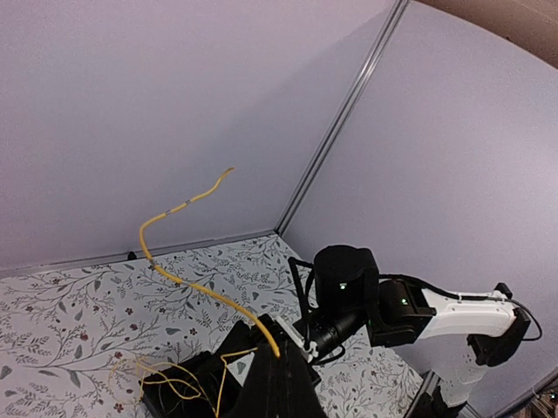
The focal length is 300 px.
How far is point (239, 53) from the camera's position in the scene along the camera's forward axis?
552mm

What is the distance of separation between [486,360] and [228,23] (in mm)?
761

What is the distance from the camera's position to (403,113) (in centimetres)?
79.6

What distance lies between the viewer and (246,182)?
83.2 centimetres

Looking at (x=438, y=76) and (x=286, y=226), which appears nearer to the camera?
(x=438, y=76)

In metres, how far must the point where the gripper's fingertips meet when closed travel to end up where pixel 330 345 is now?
0.255

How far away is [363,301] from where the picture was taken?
32.0cm

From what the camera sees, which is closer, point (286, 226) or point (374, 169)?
point (374, 169)

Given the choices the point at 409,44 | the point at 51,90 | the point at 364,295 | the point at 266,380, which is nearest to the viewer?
the point at 266,380

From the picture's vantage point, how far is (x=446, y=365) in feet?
2.392

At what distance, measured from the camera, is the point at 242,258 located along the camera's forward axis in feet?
2.830

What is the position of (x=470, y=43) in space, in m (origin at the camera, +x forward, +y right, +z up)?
(0.632, 0.549, 0.456)

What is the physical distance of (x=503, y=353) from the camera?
34.7cm

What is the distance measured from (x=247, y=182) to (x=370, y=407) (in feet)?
2.230

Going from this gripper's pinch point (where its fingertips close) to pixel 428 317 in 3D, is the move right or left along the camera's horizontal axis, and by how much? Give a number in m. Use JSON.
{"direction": "right", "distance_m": 0.186}

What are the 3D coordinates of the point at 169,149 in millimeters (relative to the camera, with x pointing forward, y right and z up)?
(592, -225, 118)

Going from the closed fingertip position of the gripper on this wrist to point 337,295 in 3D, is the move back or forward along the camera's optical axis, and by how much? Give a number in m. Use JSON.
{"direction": "forward", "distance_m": 0.209}

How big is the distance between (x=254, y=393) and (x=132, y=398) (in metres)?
0.494

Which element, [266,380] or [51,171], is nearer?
[266,380]

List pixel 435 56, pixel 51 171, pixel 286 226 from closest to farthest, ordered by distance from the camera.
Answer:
pixel 51 171
pixel 435 56
pixel 286 226

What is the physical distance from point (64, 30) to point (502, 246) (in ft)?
3.409

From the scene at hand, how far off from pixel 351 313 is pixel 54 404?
18.98 inches

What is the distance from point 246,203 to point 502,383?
3.225ft

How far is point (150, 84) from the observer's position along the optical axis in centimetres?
47.3

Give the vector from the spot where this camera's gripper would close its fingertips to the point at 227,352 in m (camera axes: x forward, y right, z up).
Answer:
(0.201, -0.053, -0.109)

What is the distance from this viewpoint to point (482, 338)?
1.268ft

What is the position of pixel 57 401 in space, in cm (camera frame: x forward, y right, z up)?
(31.5, -35.1, -31.5)
